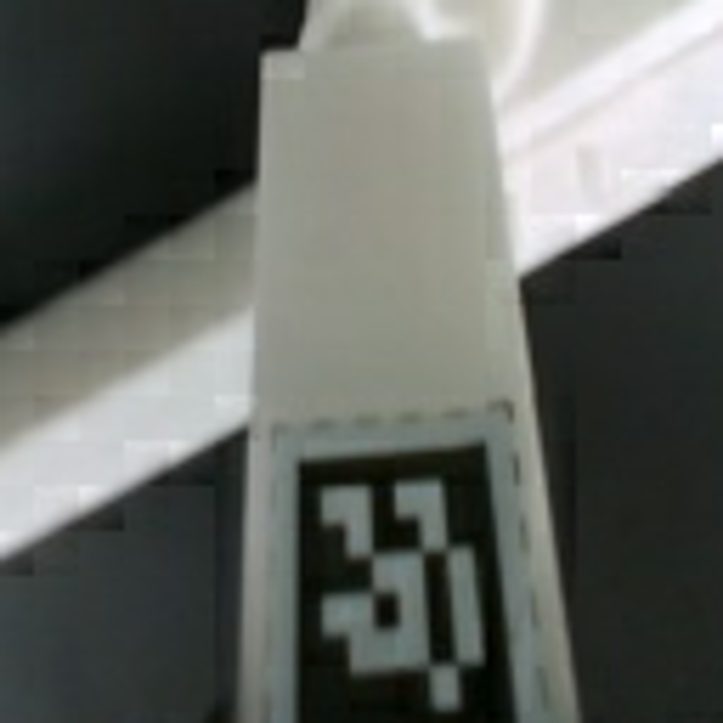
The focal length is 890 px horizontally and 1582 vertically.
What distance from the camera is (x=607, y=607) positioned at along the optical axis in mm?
326

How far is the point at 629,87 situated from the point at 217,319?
4.08 inches

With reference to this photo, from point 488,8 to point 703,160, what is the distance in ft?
0.185

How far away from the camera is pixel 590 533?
1.015 feet

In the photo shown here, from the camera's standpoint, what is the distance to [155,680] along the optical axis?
1.068 feet

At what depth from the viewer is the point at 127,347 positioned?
0.231 metres

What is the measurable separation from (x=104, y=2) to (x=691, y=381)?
0.188m

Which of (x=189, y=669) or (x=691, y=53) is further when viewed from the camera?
(x=189, y=669)

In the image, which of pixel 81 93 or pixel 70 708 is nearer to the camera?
pixel 81 93

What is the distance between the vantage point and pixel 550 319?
0.269 m

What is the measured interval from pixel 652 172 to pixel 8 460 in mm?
167

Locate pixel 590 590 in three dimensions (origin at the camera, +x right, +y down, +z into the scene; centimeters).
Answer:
(8.2, 4.6, 32.1)

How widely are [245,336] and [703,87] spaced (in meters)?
0.113

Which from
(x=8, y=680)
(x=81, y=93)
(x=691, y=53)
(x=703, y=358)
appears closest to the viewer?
(x=691, y=53)

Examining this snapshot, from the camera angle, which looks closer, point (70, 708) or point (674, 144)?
point (674, 144)

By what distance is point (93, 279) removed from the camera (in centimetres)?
24.9

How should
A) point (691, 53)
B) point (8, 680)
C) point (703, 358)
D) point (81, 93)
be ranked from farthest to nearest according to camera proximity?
point (8, 680)
point (703, 358)
point (81, 93)
point (691, 53)

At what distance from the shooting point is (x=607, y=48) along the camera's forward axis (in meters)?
0.202

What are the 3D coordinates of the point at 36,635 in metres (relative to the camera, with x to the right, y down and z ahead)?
(-0.113, 0.054, 0.311)

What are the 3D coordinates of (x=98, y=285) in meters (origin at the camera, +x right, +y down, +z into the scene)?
(-0.073, -0.012, 0.247)

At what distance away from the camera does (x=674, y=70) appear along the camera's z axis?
204mm

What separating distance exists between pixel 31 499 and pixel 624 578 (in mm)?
201

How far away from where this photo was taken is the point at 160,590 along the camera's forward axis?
0.306 meters
